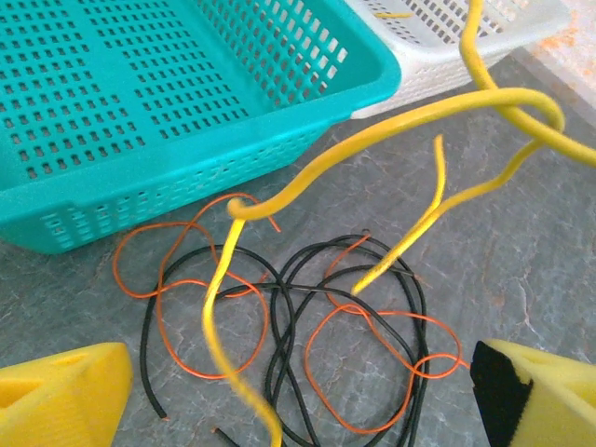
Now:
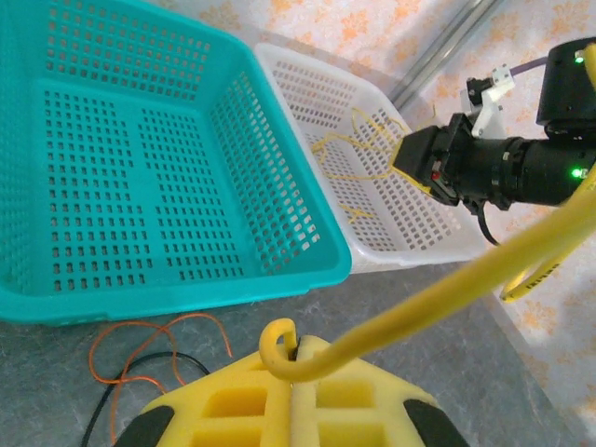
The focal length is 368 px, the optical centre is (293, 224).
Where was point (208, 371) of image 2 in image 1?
[260, 257]
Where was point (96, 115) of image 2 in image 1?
[20, 1]
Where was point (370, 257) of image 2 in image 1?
[423, 56]
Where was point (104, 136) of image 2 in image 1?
[39, 23]
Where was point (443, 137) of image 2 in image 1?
moved
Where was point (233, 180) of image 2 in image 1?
[218, 32]
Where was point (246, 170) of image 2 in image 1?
[229, 11]
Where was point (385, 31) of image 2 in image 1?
out of view
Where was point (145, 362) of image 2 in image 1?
[183, 265]
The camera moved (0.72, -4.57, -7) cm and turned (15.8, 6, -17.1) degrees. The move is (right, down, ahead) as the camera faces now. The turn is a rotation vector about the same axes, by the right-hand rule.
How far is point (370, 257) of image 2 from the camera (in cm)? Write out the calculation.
Same point in image 1: (423, 56)
Lens distortion: small
Corrected for the turn = (423, 56) rotated by (-15.8, -6, 17.1) degrees = (399, 204)
Parallax in y = 204 - 257 = -53 px
Pixels from centre = 204 - 224 = -20 px
Depth = (focal length × move down - pixels from centre × move ahead) / parallax = (368 × (-4.57) - (-20) × (-7)) / (-53) = (-1681.76 - 140) / (-53) = -1821.76 / (-53) = 34.4 cm
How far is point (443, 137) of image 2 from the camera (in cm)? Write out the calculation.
Same point in image 1: it moved, so can't triangulate
Depth ≈ 34.4 cm
